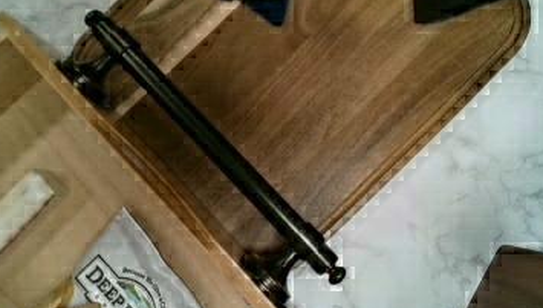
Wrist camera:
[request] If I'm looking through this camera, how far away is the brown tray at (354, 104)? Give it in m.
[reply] It's 0.454 meters away.
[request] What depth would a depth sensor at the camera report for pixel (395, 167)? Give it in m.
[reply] Close to 0.447 meters.
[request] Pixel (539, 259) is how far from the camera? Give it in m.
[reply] Estimated at 0.379 meters.
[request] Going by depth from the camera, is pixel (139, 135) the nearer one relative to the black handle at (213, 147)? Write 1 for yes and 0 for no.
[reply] 0
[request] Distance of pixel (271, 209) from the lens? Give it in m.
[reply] It's 0.375 meters away.
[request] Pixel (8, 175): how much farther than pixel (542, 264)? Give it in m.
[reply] Depth difference is 0.070 meters.
